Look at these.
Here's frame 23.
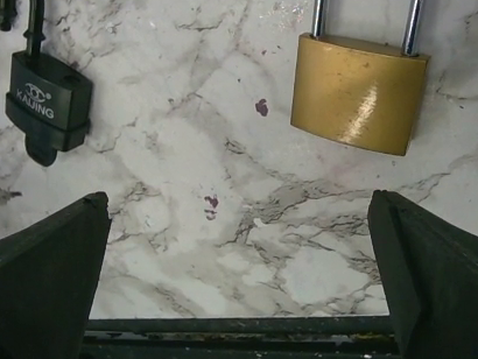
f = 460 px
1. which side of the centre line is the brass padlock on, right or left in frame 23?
right
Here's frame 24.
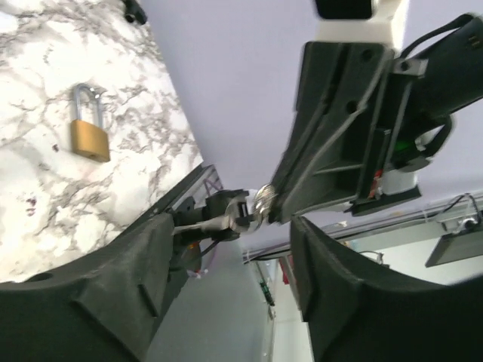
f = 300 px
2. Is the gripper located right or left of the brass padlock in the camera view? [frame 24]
right
